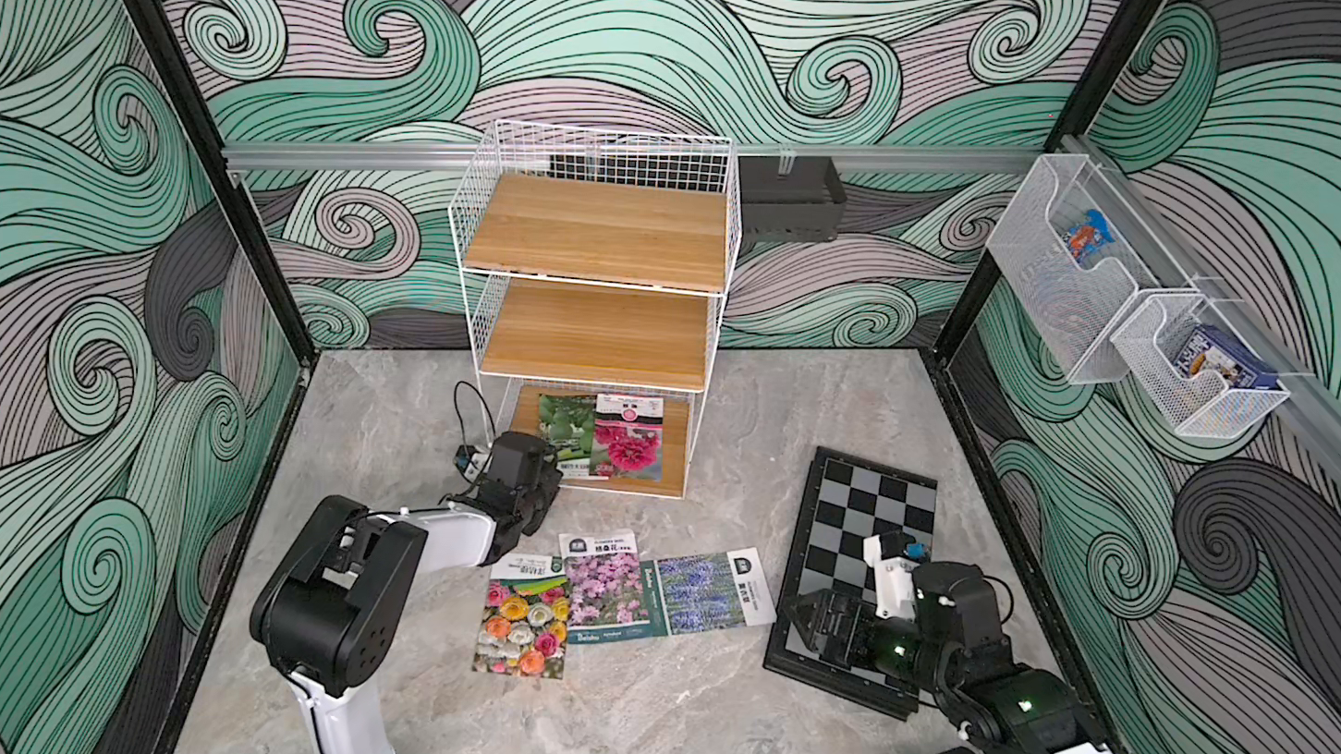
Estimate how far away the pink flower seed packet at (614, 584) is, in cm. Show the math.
True size ≈ 13.5 cm
Edges: (566, 589), (663, 580)
Size in the image = √((663 - 566)² + (589 - 580)²) = 97 px
Focal length ≈ 670 px
Depth = focal length · true size / size in the image = 670 · 13.5 / 97 = 93.2 cm
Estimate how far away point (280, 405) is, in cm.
120.4
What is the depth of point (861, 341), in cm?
127.4
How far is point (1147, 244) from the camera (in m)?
0.800
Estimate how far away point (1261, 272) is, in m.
0.686
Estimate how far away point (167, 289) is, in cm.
89.0
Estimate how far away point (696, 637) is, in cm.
89.3
